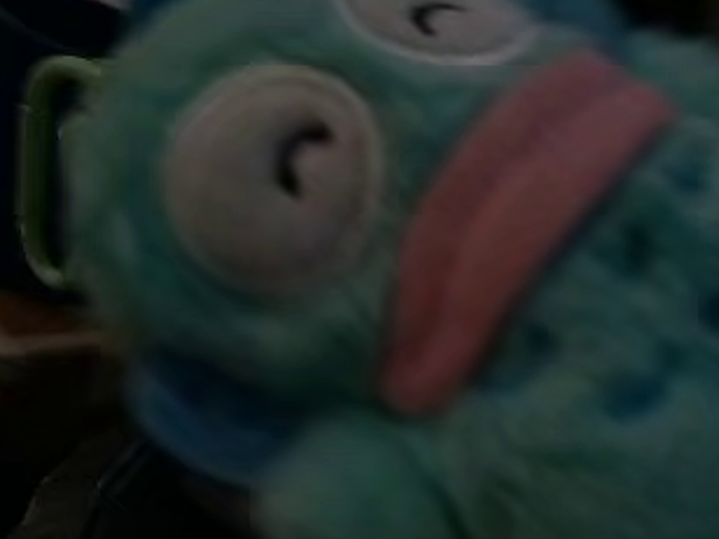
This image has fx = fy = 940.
Give me the range from the camera to pixel (276, 82).
[A] 3.8 inches [B] 6.3 inches
[A]
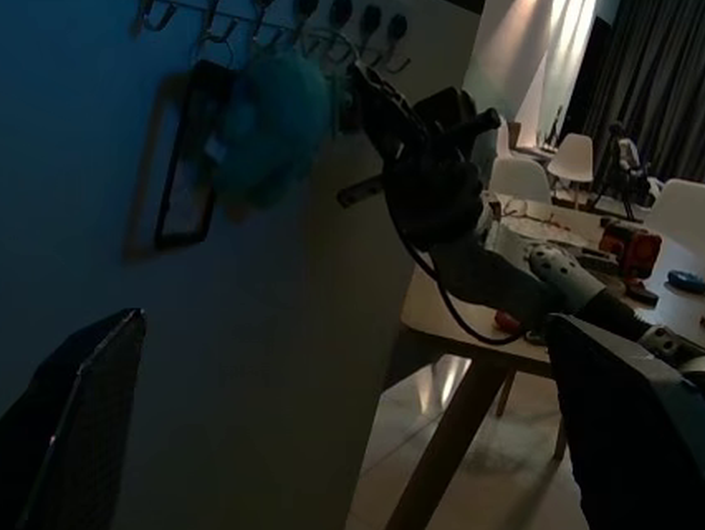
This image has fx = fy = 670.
Give me the range from the camera to pixel (227, 229).
[A] 17.7 inches [B] 10.3 inches
[A]
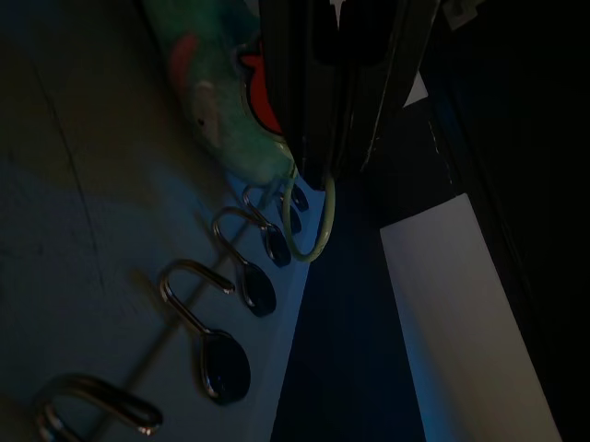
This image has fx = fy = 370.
Give me the range from the camera to pixel (459, 241).
[A] 24.8 inches [B] 39.9 inches [C] 64.1 inches
[A]
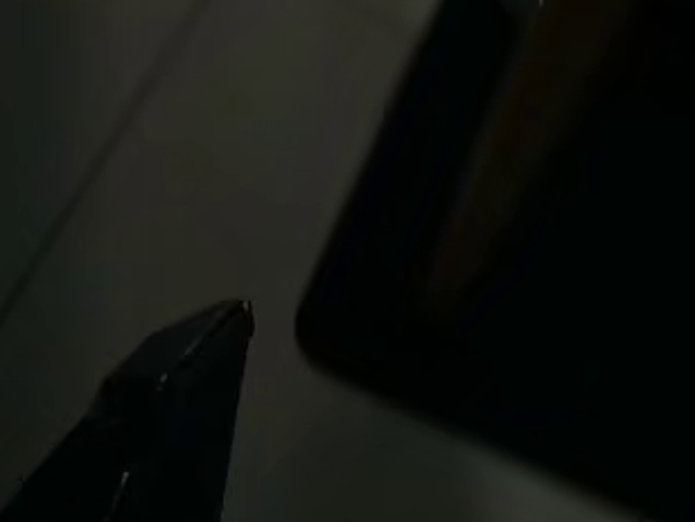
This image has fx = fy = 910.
Give me the range from the camera to pixel (132, 373).
[A] 3.8 inches [B] 1.6 inches [C] 2.5 inches [D] 1.1 inches
[A]
